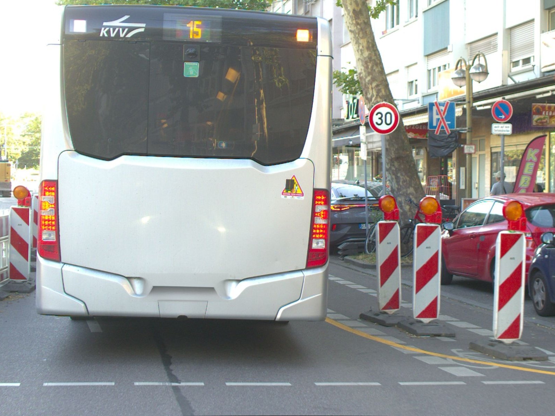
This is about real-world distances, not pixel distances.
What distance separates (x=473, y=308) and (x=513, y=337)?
4.55 metres

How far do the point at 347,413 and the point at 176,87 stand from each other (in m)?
3.10

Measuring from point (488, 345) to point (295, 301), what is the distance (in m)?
2.73

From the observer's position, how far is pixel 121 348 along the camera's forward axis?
1118 cm

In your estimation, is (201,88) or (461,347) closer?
(201,88)

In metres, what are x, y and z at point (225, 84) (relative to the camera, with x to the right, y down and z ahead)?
(-0.42, -1.02, 9.81)

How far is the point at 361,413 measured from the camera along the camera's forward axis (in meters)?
8.24

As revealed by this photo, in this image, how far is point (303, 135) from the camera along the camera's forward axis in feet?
32.4

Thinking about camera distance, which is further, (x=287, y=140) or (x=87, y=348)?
(x=87, y=348)

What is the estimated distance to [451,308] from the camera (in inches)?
625

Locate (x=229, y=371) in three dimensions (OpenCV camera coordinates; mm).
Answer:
(-403, 1370, 10033)

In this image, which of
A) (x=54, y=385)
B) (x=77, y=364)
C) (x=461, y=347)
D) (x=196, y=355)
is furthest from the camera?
(x=461, y=347)

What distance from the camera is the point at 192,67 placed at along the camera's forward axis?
9.71 metres

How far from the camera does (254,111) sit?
981 centimetres

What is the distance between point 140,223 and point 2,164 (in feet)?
230

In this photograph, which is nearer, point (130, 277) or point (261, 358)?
point (130, 277)

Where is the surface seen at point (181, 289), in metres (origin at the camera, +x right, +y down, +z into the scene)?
(-0.78, 0.67, 9.75)

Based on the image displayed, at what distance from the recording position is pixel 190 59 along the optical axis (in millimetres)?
9694

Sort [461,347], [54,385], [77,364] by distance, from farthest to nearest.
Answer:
[461,347] > [77,364] > [54,385]

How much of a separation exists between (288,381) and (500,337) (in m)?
3.98

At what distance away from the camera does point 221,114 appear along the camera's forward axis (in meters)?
9.75

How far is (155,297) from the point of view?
32.1ft

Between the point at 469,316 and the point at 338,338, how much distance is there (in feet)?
9.85
